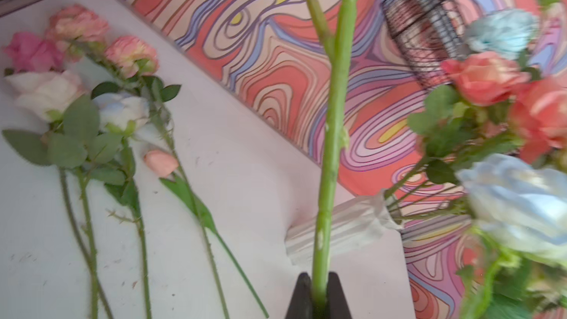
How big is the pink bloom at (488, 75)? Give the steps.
Physical size ≈ 6.2 cm
Edge pixels: (471, 54), (507, 98)
Size in pixels = √((507 − 471)² + (98 − 54)²) = 57 px
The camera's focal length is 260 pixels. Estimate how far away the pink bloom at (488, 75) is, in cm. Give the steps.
Depth = focal length × physical size / size in pixels = 260 × 6.2 / 57 = 28.3 cm
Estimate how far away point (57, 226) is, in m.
0.300
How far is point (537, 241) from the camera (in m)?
0.149
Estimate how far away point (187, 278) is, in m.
0.377
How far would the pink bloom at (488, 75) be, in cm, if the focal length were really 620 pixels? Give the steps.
Depth = focal length × physical size / size in pixels = 620 × 6.2 / 57 = 67.4 cm
